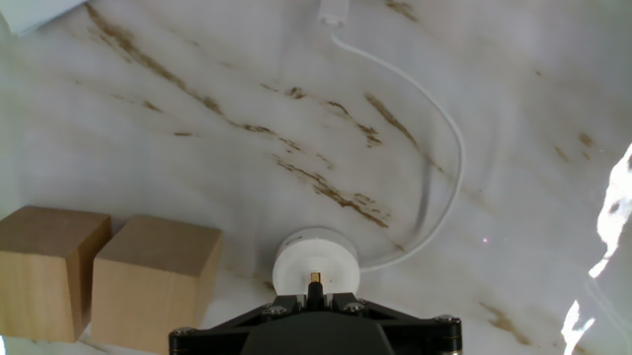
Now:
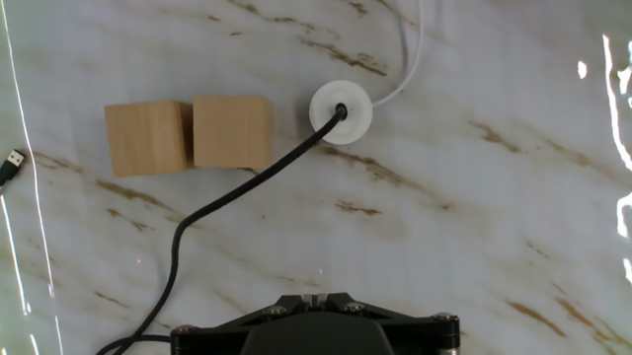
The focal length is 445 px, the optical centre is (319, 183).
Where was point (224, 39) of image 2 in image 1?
[165, 139]
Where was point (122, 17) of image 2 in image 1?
[13, 77]
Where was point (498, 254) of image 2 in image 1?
out of view
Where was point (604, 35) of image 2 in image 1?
out of view
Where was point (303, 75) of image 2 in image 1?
[273, 206]
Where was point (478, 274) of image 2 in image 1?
out of view
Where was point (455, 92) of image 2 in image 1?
[474, 266]
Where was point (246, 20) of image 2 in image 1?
[201, 118]
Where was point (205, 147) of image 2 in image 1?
[109, 322]
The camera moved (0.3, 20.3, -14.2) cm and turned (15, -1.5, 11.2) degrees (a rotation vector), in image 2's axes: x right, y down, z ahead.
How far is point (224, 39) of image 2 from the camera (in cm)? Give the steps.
Same point in image 1: (165, 139)
Lens distortion: small
Without the rotation = (165, 139) rotated by (-15, 1.5, -11.2) degrees = (181, 286)
Shift in y = 286 - 39 = 247 px
Pixels from centre = 286 - 183 = 103 px
Depth = (focal length × move down - pixels from centre × move ahead) / shift = (445 × 20.3 - 103 × (-14.2)) / 247 = (9033.5 - (-1462.6)) / 247 = 10496.1 / 247 = 42.5 cm
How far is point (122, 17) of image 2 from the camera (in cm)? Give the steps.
Same point in image 1: (13, 77)
Lens distortion: small
Without the rotation = (13, 77) rotated by (-15, 1.5, -11.2) degrees = (30, 254)
Shift in y = 254 - 17 = 237 px
Pixels from centre = 254 - 183 = 71 px
Depth = (focal length × move down - pixels from centre × move ahead) / shift = (445 × 20.3 - 71 × (-14.2)) / 237 = (9033.5 - (-1008.2)) / 237 = 10041.7 / 237 = 42.4 cm
